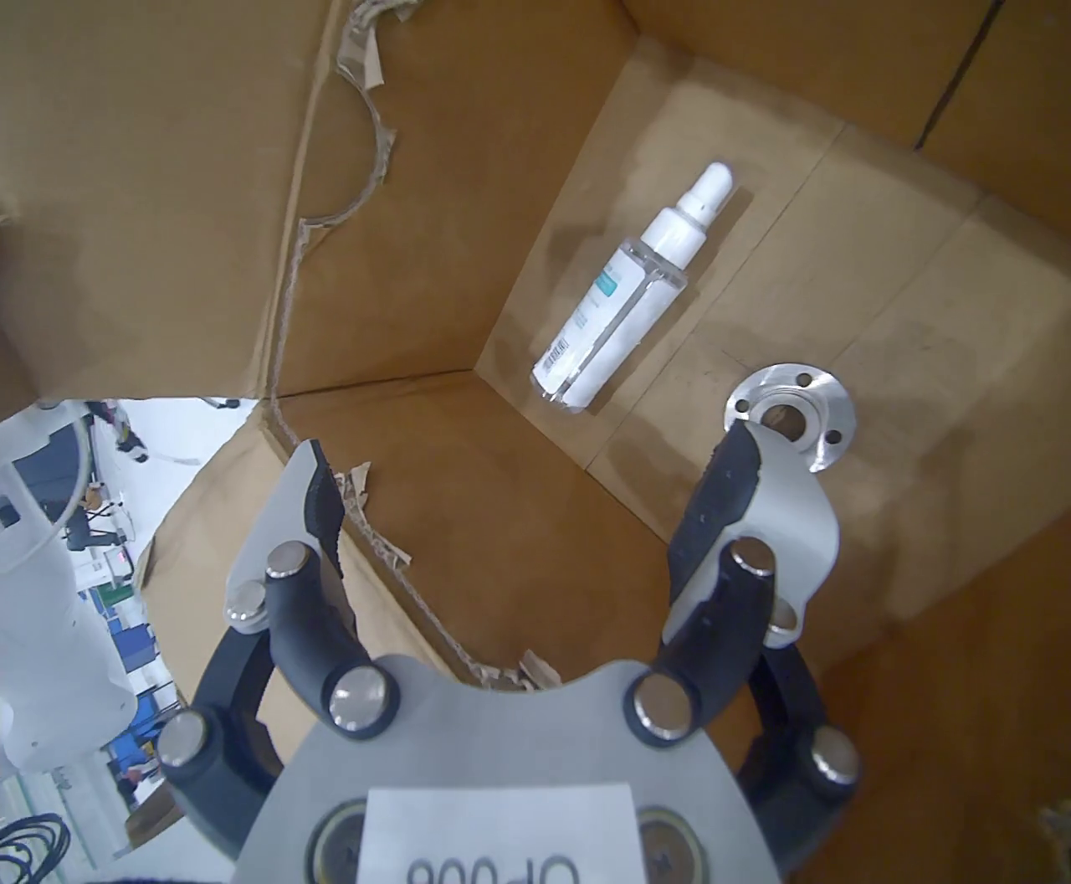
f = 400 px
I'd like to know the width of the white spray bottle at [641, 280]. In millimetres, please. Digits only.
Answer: 36
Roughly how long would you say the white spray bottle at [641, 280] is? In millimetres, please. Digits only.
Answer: 138
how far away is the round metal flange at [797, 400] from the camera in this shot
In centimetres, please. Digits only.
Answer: 18.5
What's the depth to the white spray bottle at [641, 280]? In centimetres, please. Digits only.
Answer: 18.6
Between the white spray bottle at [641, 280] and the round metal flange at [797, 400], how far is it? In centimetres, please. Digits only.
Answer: 9.4
